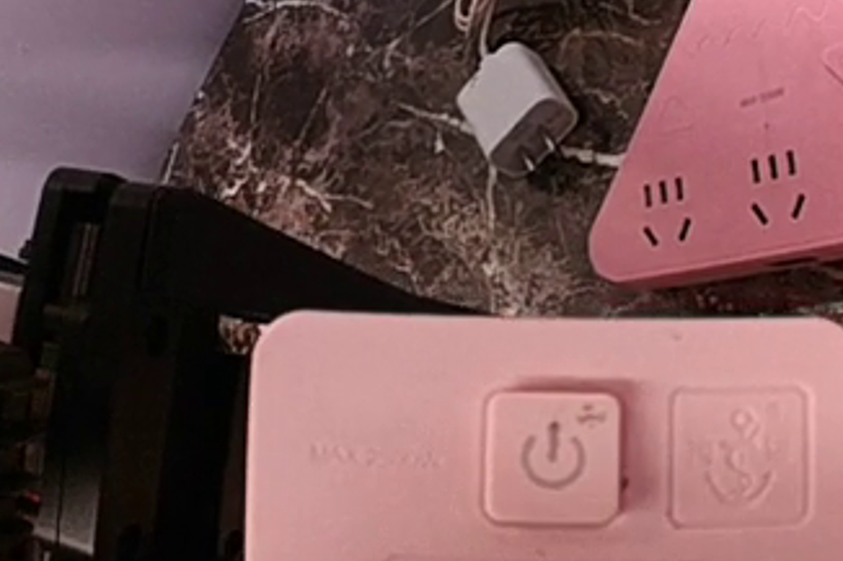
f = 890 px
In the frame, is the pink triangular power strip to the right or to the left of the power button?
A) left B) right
B
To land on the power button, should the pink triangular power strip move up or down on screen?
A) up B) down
B
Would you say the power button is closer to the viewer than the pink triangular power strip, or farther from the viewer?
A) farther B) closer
B
